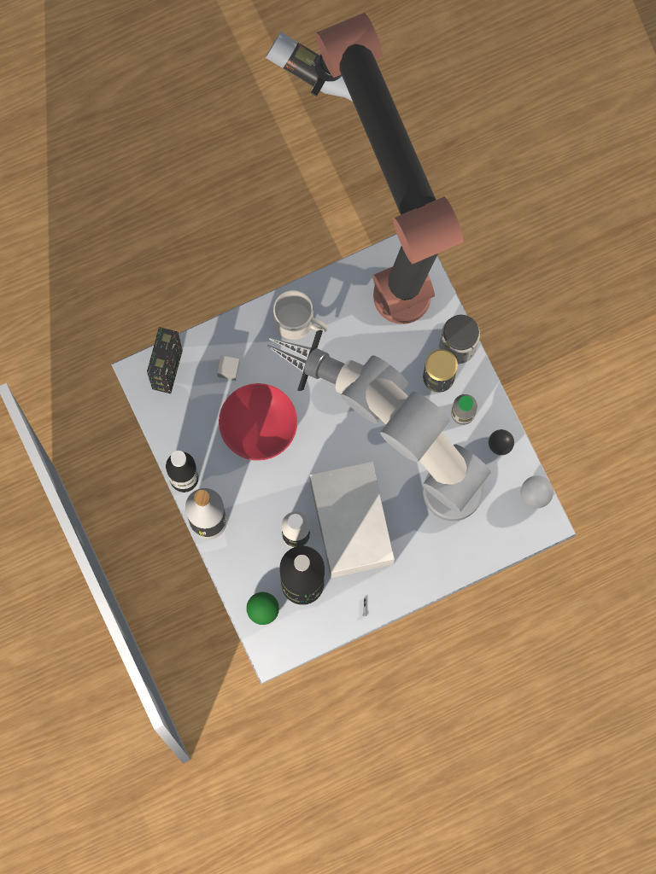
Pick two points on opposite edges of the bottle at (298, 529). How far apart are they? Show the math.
Actual size ≈ 5.5 cm
Edges: (282, 529), (309, 529)
Size in the image = 309 − 282 = 27 px
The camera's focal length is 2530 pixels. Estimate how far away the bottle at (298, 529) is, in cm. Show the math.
Depth = focal length × actual size ÷ size in the image = 2530 × 5.5 ÷ 27 = 515.4 cm
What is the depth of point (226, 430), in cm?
521.6
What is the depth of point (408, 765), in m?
6.009
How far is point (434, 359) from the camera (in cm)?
514.3
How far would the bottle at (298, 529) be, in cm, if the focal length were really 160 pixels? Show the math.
Depth = focal length × actual size ÷ size in the image = 160 × 5.5 ÷ 27 = 32.6 cm
